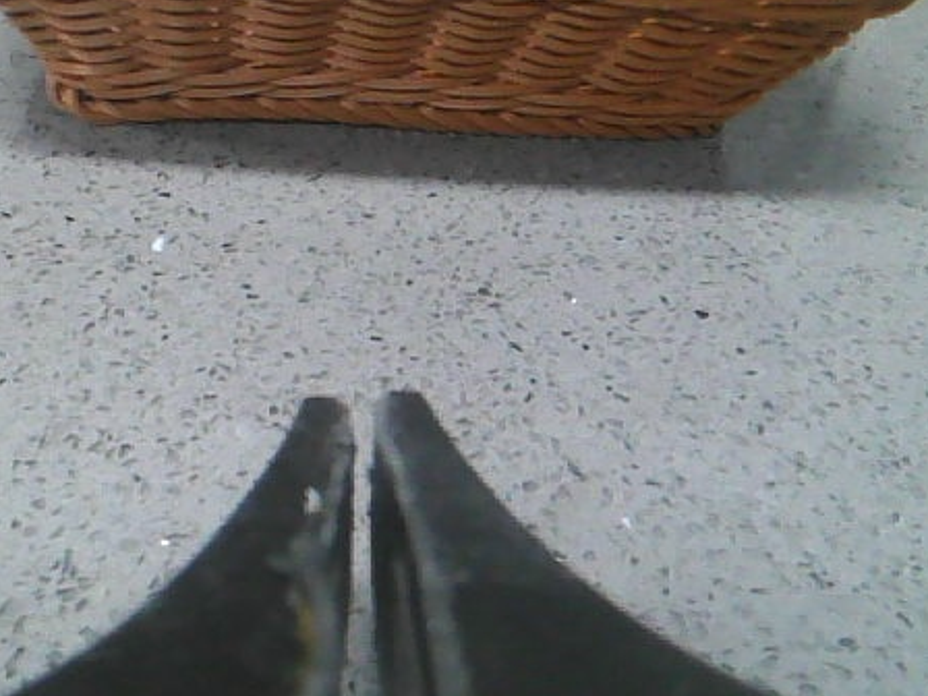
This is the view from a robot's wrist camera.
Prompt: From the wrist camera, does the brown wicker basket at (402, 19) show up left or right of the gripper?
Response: Right.

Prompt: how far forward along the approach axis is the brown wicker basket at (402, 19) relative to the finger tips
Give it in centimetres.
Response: About 12.7 centimetres.

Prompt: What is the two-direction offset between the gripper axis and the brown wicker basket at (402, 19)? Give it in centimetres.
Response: Right by 1.1 centimetres, then up by 3.6 centimetres.

